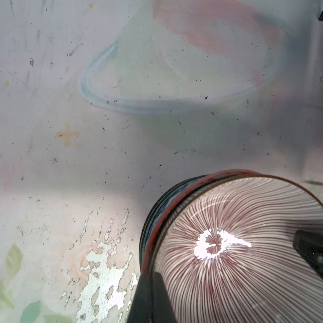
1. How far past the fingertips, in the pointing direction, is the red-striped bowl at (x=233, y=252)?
About 0.041 m, forward only.
